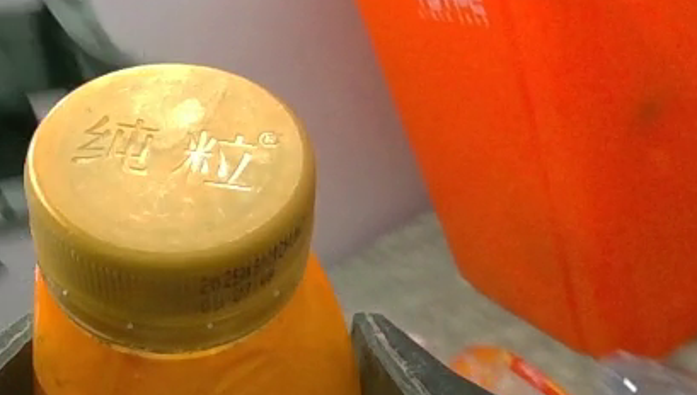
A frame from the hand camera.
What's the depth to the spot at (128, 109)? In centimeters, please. 10.4 centimeters or so.
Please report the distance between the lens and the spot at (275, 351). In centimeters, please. 11.0 centimeters.
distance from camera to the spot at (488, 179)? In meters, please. Roughly 0.603 meters from the viewpoint.
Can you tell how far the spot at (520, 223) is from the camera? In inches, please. It's roughly 23.6 inches from the lens.
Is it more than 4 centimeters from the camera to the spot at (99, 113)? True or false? true
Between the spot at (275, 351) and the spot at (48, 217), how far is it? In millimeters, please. Around 39 millimeters.
